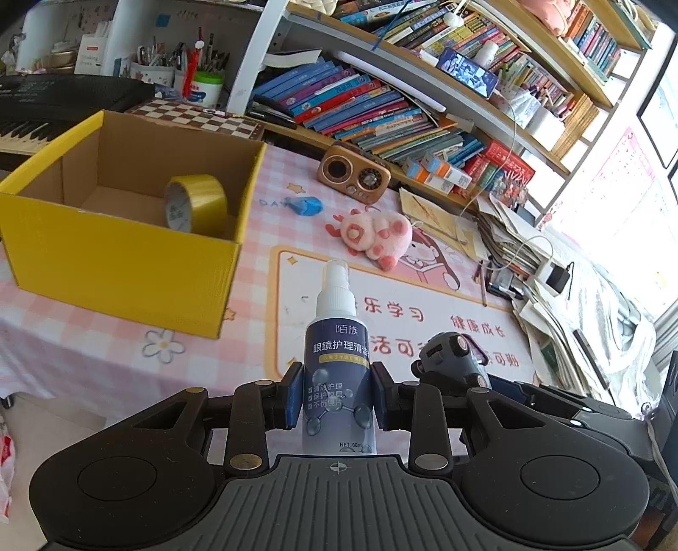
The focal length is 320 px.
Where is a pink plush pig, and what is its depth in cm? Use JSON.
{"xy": [380, 234], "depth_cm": 46.1}
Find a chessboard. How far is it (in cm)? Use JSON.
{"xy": [161, 109], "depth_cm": 49.1}
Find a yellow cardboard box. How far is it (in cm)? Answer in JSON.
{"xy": [88, 237], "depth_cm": 17.9}
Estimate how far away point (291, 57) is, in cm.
55.7
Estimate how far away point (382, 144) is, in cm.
77.6
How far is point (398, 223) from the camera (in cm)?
45.0
